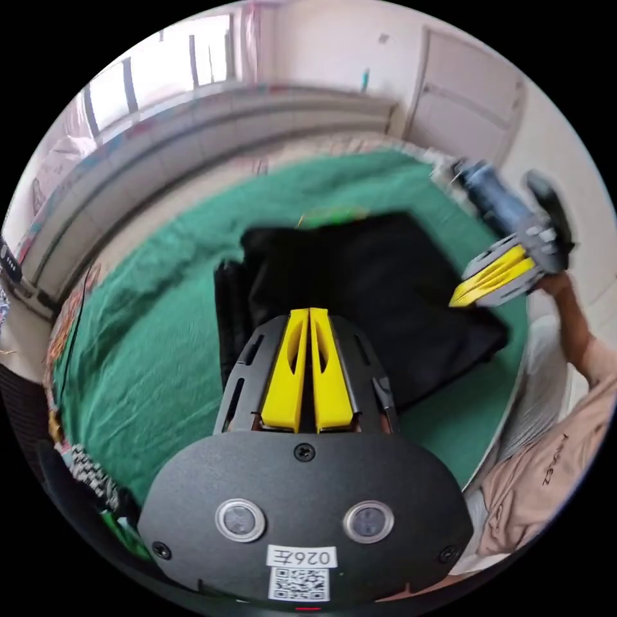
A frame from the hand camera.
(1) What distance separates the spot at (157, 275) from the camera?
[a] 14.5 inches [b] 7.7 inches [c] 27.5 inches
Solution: [a] 14.5 inches
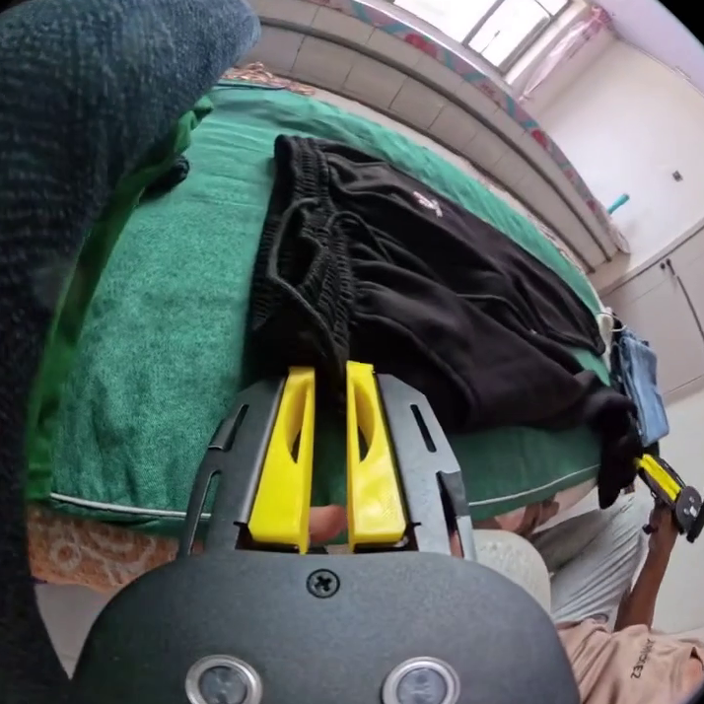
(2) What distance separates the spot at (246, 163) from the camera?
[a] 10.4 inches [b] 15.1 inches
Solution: [b] 15.1 inches
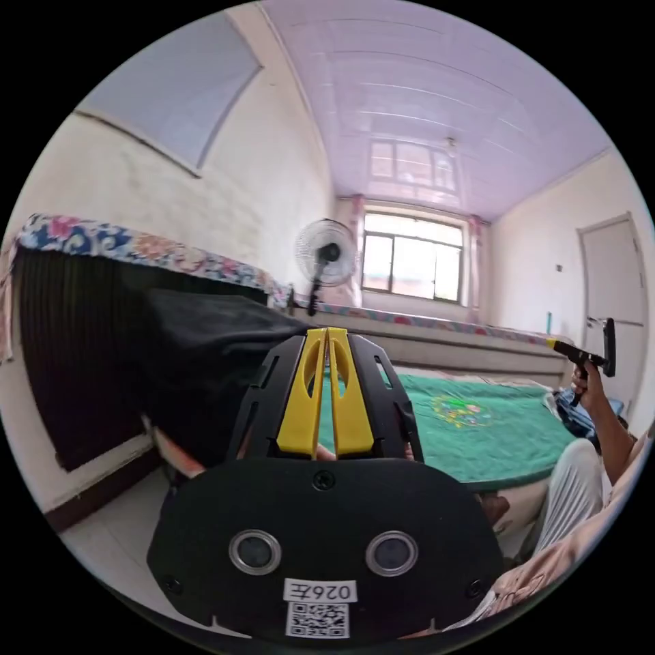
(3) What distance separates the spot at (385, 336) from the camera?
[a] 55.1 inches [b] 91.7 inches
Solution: [b] 91.7 inches
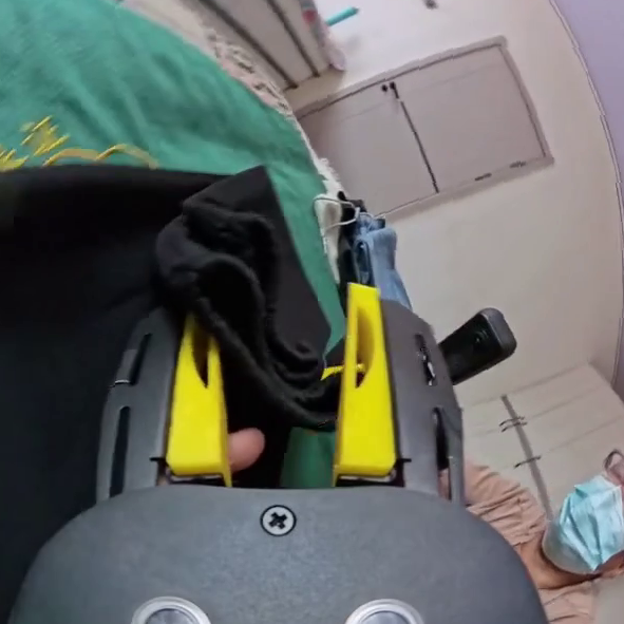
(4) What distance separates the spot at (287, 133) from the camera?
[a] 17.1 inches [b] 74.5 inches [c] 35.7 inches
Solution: [c] 35.7 inches
